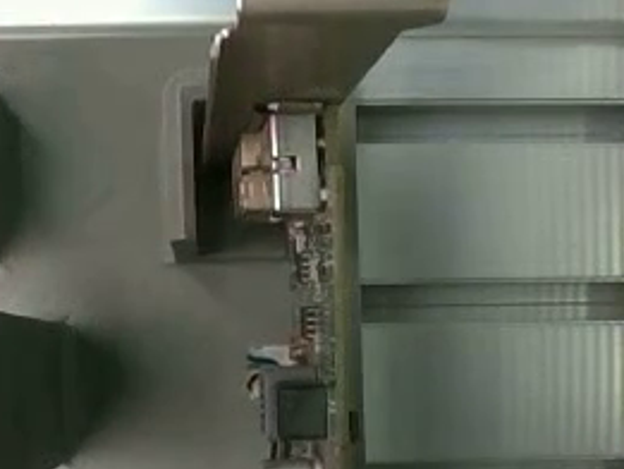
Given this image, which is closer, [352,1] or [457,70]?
[352,1]

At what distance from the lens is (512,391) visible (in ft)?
0.695

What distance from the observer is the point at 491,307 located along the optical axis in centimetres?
21.4

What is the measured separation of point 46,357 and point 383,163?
0.088 m

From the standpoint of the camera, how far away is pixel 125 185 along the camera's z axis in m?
0.205

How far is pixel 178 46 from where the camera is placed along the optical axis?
0.211 meters

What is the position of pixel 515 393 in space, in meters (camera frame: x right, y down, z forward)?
(0.045, 0.036, 0.212)

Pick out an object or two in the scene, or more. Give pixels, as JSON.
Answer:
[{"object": "gpu", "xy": [343, 331]}]

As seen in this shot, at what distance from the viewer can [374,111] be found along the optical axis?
21.7 centimetres

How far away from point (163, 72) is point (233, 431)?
0.261ft

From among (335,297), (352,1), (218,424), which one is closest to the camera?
(352,1)

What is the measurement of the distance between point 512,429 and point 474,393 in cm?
1.2

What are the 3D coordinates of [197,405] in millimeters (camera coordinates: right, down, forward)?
(-25, 37, 201)

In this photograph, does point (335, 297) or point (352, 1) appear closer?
point (352, 1)

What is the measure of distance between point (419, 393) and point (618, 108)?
7.7 centimetres

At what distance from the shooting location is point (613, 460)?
21.2cm

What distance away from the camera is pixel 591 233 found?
0.711 ft

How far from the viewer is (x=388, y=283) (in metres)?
0.212
